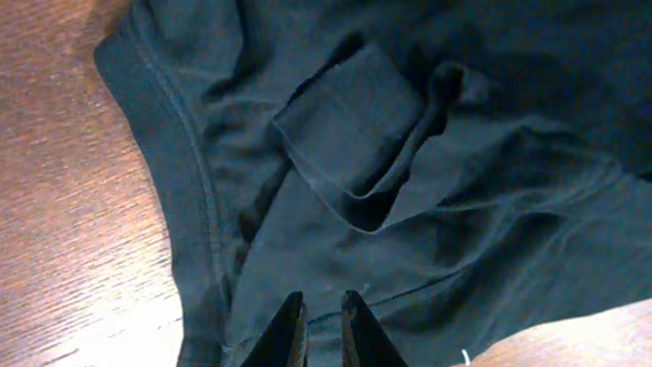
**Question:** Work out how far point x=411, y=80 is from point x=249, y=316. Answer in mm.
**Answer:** 128 mm

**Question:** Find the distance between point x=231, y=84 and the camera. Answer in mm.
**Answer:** 138 mm

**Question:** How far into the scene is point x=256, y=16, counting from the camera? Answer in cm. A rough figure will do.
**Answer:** 13 cm

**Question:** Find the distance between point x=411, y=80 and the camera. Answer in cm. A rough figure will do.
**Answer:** 15 cm

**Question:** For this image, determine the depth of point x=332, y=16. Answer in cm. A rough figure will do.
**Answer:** 14 cm

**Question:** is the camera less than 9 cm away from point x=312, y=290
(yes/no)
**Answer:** no

